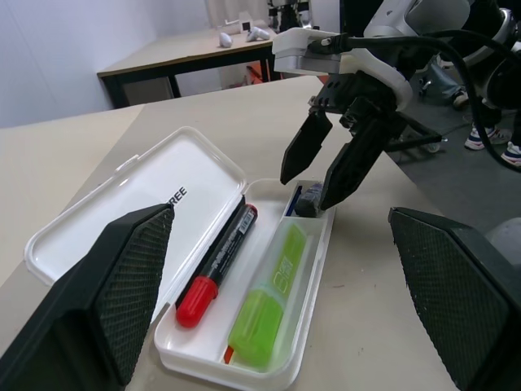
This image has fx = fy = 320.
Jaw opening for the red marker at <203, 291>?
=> From the image, the width of the red marker at <203, 291> is estimated at 1.7 cm.
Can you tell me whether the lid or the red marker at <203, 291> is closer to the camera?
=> Checking the lid against the red marker at <203, 291>, the one with less depth is the red marker.
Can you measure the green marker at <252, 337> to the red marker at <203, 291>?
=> Between the green marker at <252, 337> and the red marker at <203, 291>, the distance is 5.5 cm.
